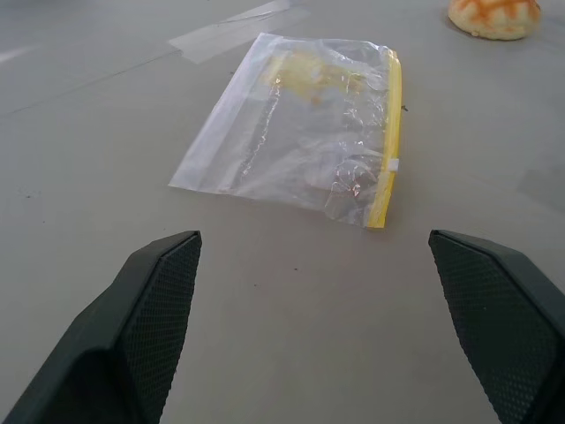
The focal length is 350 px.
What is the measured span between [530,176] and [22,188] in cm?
34.0

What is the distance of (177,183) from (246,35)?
0.704ft

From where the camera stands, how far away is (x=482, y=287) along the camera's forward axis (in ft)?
0.25

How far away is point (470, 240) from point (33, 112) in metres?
0.32

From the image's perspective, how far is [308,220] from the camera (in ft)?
0.68

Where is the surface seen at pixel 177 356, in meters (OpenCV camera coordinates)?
(-0.024, 0.032, 0.079)

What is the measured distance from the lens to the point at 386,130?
25.9 cm

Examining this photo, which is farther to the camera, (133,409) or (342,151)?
(342,151)

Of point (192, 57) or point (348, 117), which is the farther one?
point (192, 57)

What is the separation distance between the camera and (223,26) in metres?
0.37

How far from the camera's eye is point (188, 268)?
0.09m

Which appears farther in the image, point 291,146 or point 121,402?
point 291,146

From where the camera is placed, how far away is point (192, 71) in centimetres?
31.1

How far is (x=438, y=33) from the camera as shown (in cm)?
38.0

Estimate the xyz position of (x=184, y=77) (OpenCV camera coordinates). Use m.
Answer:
(-0.087, -0.122, 0.306)

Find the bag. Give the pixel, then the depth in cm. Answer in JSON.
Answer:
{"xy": [304, 124], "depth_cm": 26.1}

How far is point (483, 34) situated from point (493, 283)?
1.351 ft

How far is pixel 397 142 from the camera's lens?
0.25 m
